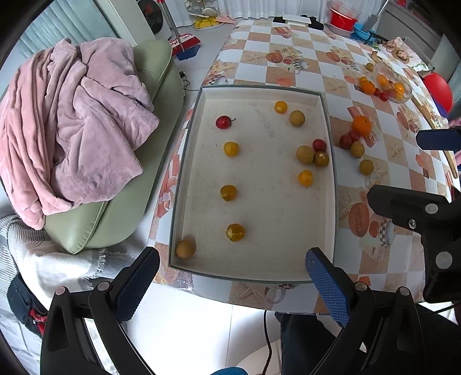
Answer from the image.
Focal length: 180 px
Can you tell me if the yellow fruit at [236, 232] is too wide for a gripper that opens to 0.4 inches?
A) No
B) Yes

B

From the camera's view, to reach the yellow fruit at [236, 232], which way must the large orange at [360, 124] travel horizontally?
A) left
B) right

A

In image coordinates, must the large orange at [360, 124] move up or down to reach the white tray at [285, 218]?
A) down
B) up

A

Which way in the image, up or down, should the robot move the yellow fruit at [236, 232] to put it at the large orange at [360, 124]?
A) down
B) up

B

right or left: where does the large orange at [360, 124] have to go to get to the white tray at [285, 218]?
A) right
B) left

B

